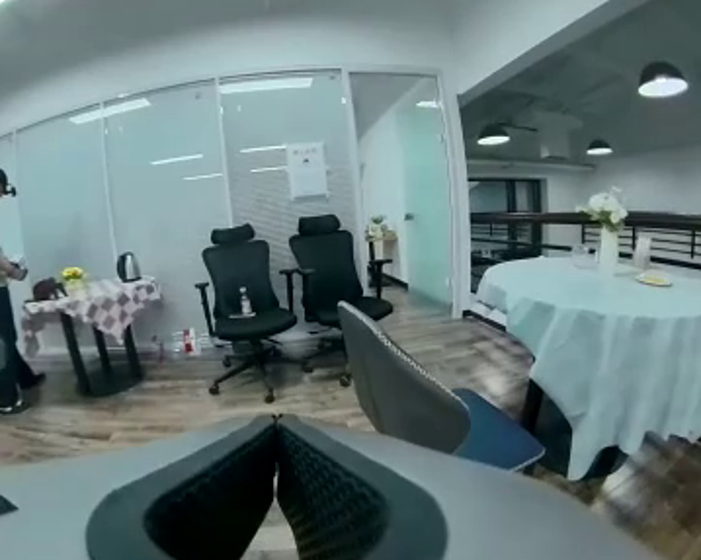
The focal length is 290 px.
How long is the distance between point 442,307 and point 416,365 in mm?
2796

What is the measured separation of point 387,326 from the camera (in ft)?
9.374

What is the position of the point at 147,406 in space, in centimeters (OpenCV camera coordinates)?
(-124.1, 83.1, 150.5)

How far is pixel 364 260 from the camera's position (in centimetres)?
255.9

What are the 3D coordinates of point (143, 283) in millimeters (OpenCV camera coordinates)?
(-1357, 35, 1650)

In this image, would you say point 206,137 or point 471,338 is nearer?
point 206,137

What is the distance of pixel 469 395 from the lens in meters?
1.000

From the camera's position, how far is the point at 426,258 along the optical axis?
3.356m

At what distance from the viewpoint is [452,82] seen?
2575 mm

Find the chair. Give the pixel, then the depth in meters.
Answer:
(411, 383), 0.536 meters

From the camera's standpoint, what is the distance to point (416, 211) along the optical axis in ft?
11.155

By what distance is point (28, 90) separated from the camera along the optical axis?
1.481m

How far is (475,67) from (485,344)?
235.7 cm

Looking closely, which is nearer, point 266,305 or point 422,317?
point 266,305

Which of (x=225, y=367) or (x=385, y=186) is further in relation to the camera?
(x=385, y=186)

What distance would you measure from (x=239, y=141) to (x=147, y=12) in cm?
165.4

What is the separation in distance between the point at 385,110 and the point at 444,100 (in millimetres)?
694

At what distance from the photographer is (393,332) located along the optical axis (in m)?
2.716
